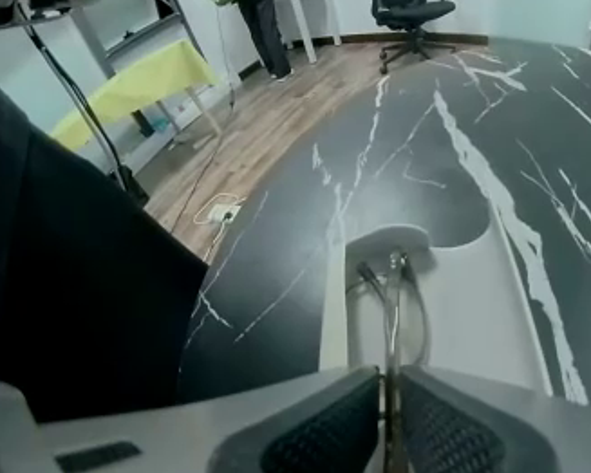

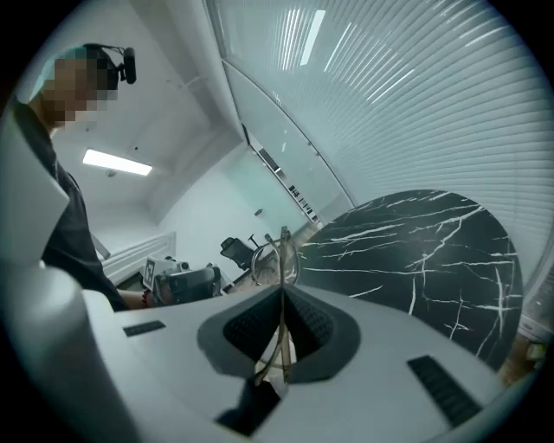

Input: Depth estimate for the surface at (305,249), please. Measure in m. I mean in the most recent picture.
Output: 0.67 metres
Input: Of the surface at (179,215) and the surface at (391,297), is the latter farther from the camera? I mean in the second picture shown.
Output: Nope
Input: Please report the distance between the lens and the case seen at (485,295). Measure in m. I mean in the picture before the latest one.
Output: 0.12 metres
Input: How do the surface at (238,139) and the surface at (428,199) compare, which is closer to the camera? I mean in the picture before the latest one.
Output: The surface at (428,199)
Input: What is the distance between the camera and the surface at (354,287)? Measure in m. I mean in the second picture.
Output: 0.29 metres
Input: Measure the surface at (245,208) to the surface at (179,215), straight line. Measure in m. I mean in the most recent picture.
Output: 1.70 metres
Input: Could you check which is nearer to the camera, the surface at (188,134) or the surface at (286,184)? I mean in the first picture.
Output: The surface at (286,184)
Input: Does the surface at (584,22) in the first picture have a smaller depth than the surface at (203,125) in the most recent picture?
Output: Yep
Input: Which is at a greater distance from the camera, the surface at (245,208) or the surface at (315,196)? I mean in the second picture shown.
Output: The surface at (245,208)
